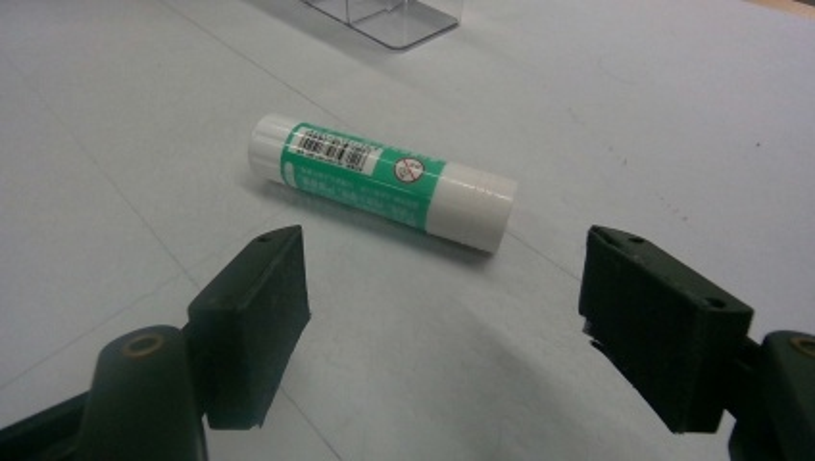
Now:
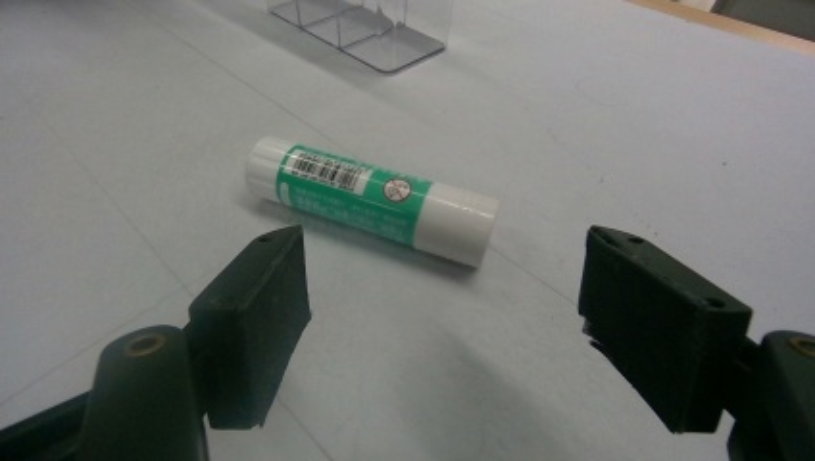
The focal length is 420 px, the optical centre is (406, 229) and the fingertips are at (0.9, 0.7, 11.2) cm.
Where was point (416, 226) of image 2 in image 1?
[428, 209]
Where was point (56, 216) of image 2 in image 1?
[54, 197]
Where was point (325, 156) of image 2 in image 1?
[332, 135]
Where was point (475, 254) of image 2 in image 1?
[491, 239]
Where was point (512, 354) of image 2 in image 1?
[530, 345]
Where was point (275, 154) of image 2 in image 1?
[280, 132]
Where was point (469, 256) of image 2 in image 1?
[485, 241]
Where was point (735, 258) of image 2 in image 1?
[769, 245]
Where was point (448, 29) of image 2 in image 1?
[462, 4]
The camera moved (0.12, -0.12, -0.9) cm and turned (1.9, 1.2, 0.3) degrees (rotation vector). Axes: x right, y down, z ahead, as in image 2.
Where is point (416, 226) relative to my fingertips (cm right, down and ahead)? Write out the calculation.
Match in image 1: (428, 209)
Lens distortion: small
Without the rotation = (428, 209) rotated by (-1.9, -1.2, -0.3) degrees = (419, 223)
Shift in x = 419 − 416 = 3 px, too small to triangulate
Depth ≈ 14.9 cm
Right of the camera = (x − centre x) × depth ÷ focal length = (416 − 406) × 14.9 ÷ 420 = 0.4 cm
Down from the camera = (y − centre y) × depth ÷ focal length = (226 − 229) × 14.9 ÷ 420 = -0.1 cm
From the fingertips = (right, down, depth) − fingertips = (0.4, -0.1, 14.9) − (0.9, 0.7, 11.2) = (-0.5, -0.8, 3.7) cm
Is that point where the fingertips would close? no
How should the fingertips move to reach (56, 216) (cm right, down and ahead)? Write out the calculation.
Match in image 1: (54, 197)
Lens distortion: small
Without the rotation = (54, 197) rotated by (-1.9, -1.2, -0.3) degrees = (39, 212)
Shift in x = 39 − 56 = -17 px
Pixels from centre = 39 − 406 = -367 px
Depth = (focal length × move right − pixels from centre × move ahead) ÷ shift = (420 × 0.12 − (-367) × (-0.9)) ÷ (-17) = (50.4 − 330.3) ÷ (-17) = -279.9 ÷ (-17) = 16.5 cm
Right of the camera ≈ -13.9 cm
Down from the camera ≈ -0.6 cm
From the fingertips = (right, down, depth) − fingertips = (-13.9, -0.6, 16.5) − (0.9, 0.7, 11.2) = (-14.8, -1.3, 5.3) cm
Is that point where the fingertips would close? no
